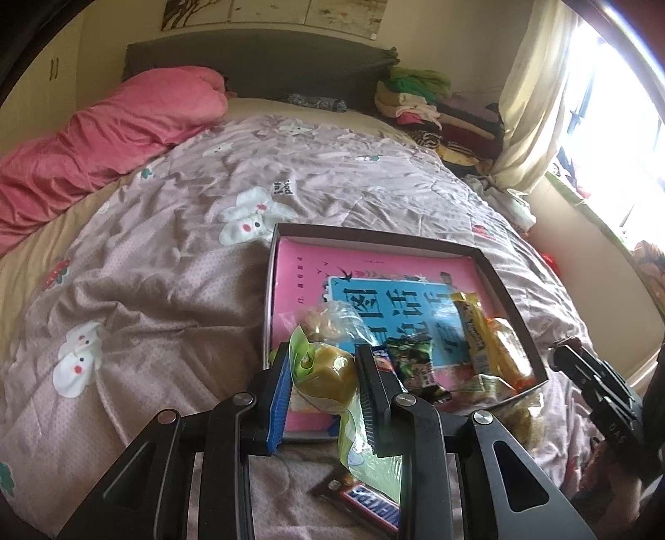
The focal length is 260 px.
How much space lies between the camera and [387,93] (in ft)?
4.631

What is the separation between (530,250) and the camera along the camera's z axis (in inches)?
18.95

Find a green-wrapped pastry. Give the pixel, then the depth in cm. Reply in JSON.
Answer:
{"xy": [328, 374], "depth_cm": 10.7}

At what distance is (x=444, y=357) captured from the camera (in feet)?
0.777

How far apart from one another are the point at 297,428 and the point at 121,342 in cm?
17.6

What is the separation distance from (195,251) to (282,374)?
220mm

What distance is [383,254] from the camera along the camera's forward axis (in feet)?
1.076

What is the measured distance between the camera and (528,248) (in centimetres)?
48.8

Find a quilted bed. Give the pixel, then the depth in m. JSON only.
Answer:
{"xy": [166, 291], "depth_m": 0.198}

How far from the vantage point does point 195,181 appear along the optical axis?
38.6cm

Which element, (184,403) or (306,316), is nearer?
(184,403)

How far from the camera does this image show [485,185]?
4.411 ft

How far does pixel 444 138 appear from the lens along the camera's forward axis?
4.668ft

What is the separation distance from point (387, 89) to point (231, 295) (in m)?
1.916

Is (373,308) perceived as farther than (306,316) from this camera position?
Yes

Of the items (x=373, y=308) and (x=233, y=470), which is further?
(x=373, y=308)

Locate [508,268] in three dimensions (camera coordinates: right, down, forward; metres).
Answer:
(0.334, -0.030, 0.386)

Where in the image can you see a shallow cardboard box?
(507, 291)

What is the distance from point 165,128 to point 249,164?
12.07 inches

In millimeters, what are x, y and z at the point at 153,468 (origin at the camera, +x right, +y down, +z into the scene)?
(-45, 47, 41)
